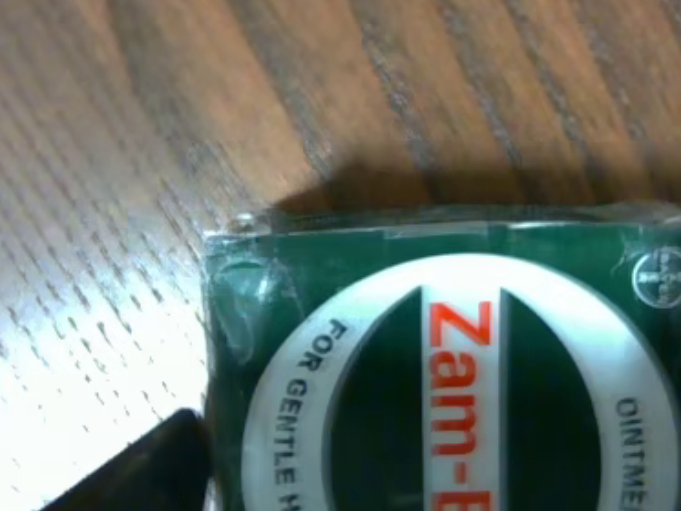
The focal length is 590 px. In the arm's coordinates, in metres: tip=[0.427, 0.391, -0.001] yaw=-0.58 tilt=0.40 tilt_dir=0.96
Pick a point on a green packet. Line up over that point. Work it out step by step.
Green packet: pixel (459, 345)
Where the gripper would land: (413, 450)
Offset right in the image ≈ 0.005 m
Offset up in the image ≈ 0.022 m
Image right, in the arm's axes = (cos(yaw), sin(yaw)) = (cos(-0.58), sin(-0.58)) = (0.836, -0.548)
Image up, in the arm's axes = (-sin(yaw), cos(yaw)) = (0.548, 0.836)
Move = offset right × image right + offset up × image up = 0.005 × (0.836, -0.548) + 0.022 × (0.548, 0.836) = (0.016, 0.016) m
New position = tip + move = (0.427, 0.391) + (0.016, 0.016) = (0.443, 0.407) m
Length of the move = √(0.016² + 0.016²) = 0.023 m
Lined up to begin with (within 0.02 m)? 0.023 ≥ 0.02, so no
